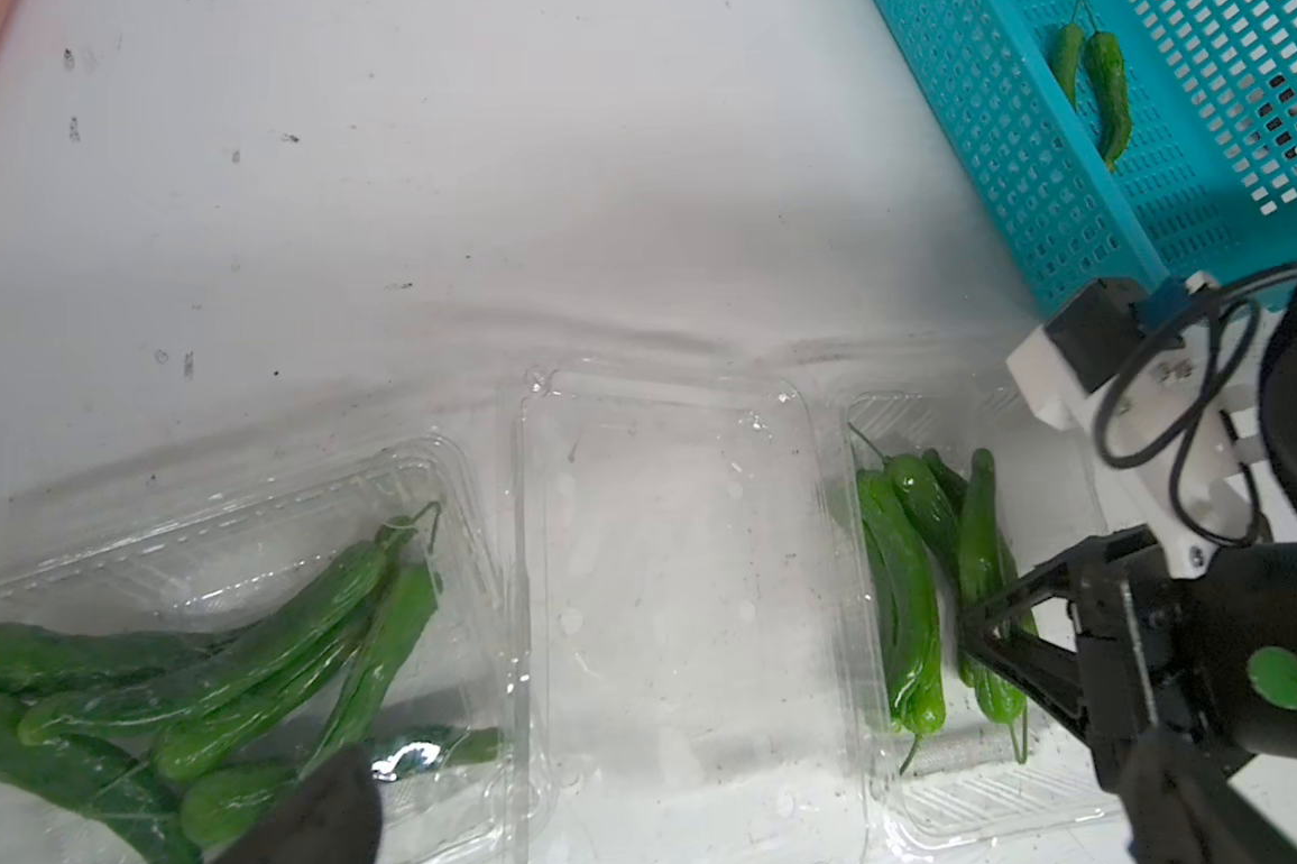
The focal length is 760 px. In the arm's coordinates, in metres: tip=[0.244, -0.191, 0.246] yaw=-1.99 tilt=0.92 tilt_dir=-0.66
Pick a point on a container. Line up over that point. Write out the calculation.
Container: at (693, 614)
Spot straight below the gripper: (565, 732)
Error right in the image ≈ 0.051 m
Error up in the image ≈ 0.043 m
Image right, in the arm's axes = (cos(yaw), sin(yaw)) = (cos(-1.99), sin(-1.99)) = (-0.407, -0.913)
Image up, in the arm's axes = (-sin(yaw), cos(yaw)) = (0.913, -0.407)
Move = error right × image right + error up × image up = 0.051 × (-0.407, -0.913) + 0.043 × (0.913, -0.407) = (0.019, -0.064) m
Goal = tip + move = (0.244, -0.191) + (0.019, -0.064) = (0.263, -0.255) m
Distance to move = √(0.019² + (-0.064)²) = 0.067 m
Already lined up (within 0.02 m)? 0.067 ≥ 0.02, so no
